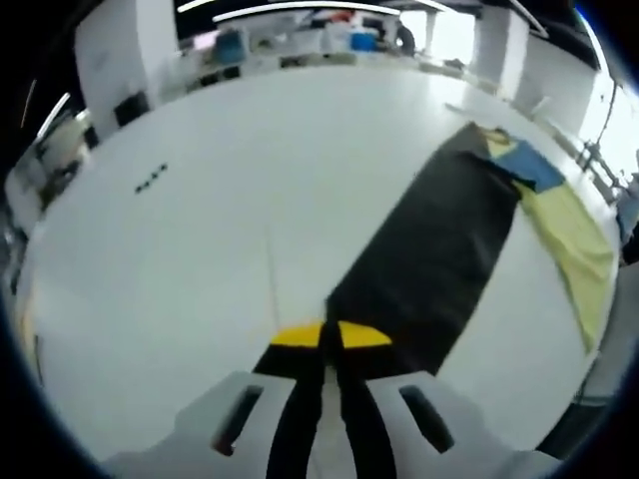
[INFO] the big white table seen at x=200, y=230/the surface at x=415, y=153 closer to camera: The big white table seen at x=200, y=230.
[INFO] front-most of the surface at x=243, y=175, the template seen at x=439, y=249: The template seen at x=439, y=249.
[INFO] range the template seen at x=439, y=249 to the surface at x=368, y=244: 6cm.
